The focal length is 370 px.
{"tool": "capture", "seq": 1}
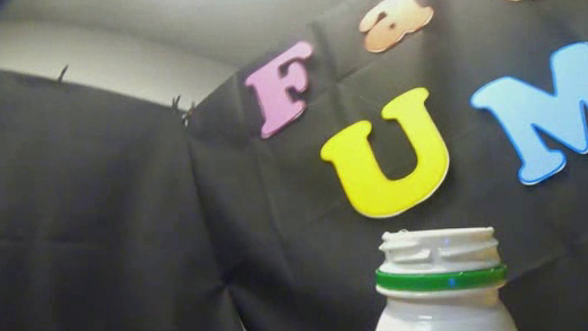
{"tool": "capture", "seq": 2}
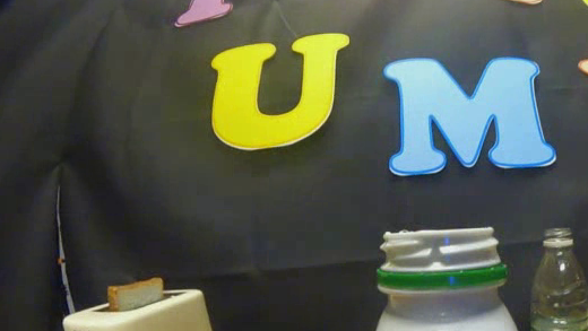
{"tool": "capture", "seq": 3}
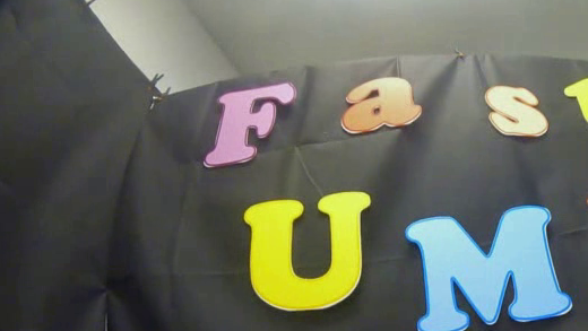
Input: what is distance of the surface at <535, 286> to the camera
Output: 58.4cm
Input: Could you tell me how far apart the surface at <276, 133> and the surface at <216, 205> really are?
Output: 28.8cm
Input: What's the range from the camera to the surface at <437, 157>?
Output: 87.1cm
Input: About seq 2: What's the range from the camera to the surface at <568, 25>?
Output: 69.5cm
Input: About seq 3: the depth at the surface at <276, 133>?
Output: 111.3cm
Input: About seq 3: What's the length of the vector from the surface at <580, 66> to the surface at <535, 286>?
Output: 92.6cm
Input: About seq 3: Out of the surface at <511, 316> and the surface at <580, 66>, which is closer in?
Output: the surface at <511, 316>
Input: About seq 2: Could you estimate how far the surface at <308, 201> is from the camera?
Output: 68.5cm
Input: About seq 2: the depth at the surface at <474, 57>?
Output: 71.1cm
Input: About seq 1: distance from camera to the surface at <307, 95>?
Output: 112.8cm
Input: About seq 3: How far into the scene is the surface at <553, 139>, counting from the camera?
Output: 80.8cm
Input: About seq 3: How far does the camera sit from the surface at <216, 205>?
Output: 100.6cm
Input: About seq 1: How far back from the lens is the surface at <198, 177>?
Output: 133.8cm
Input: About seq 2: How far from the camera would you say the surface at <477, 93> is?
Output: 67.8cm
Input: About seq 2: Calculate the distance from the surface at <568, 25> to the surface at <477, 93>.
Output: 37.5cm
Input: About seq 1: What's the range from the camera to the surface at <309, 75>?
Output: 115.9cm
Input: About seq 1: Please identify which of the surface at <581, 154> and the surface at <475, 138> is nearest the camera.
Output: the surface at <581, 154>
